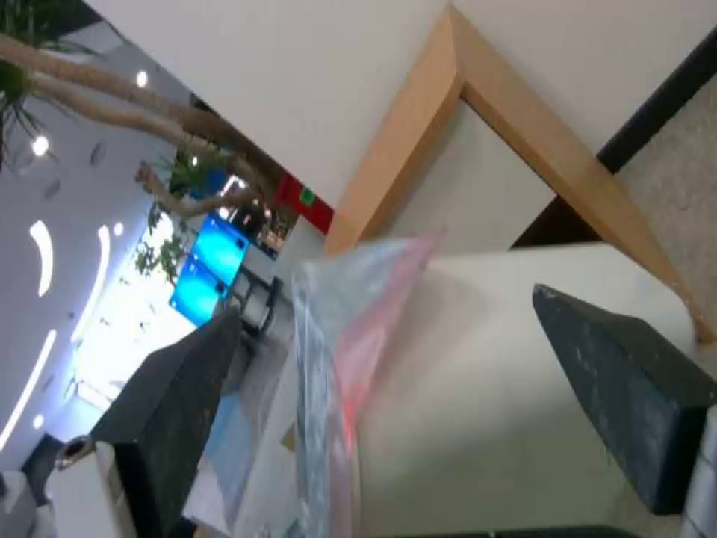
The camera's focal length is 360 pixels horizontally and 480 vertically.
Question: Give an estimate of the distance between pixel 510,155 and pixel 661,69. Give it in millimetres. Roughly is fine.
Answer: The vector from pixel 510,155 to pixel 661,69 has a length of 493 mm.

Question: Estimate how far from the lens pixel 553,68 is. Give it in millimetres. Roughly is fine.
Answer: The camera sees pixel 553,68 at a depth of 687 mm.

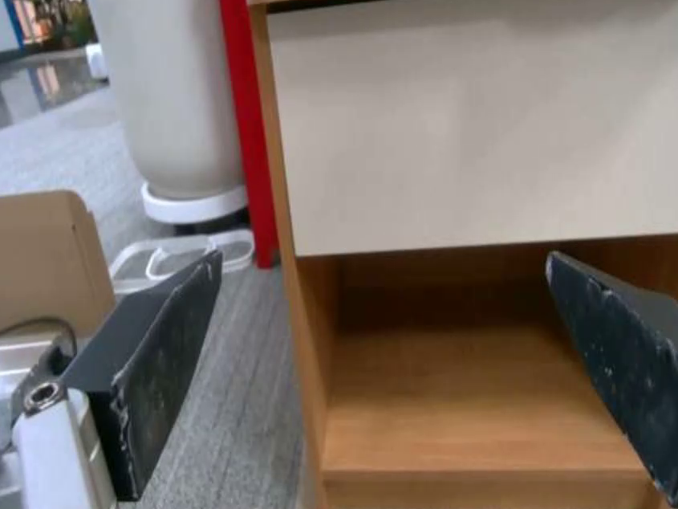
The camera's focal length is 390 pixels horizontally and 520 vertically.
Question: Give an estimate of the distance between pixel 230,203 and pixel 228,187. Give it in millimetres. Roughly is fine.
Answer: The vector from pixel 230,203 to pixel 228,187 has a length of 32 mm.

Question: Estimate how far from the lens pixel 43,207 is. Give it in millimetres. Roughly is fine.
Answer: The camera sees pixel 43,207 at a depth of 701 mm.

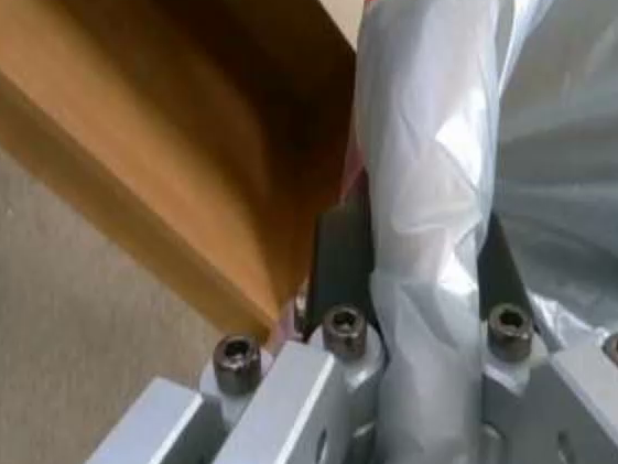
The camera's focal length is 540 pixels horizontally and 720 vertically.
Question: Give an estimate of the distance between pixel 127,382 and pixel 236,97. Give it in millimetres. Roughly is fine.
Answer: The vector from pixel 127,382 to pixel 236,97 has a length of 268 mm.

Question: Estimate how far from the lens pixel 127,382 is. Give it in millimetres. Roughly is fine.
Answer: The camera sees pixel 127,382 at a depth of 470 mm.

